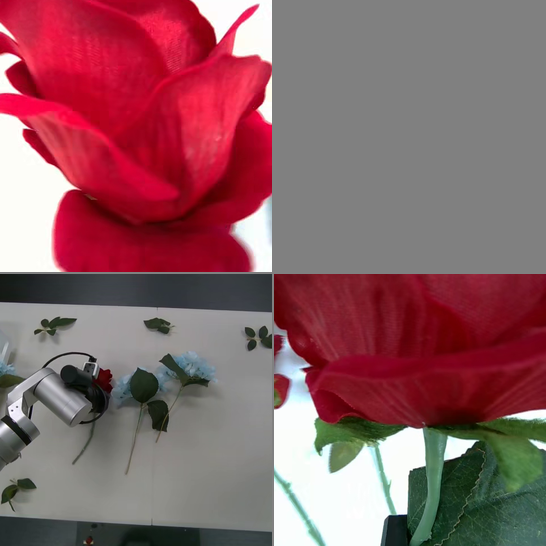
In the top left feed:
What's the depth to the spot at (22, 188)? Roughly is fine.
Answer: Estimated at 105 mm.
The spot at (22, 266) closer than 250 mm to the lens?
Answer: Yes.
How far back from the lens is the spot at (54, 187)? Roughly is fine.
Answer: The depth is 105 mm.
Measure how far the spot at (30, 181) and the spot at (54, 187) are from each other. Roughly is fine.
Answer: Close to 12 mm.
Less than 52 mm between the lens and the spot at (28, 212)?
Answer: No.
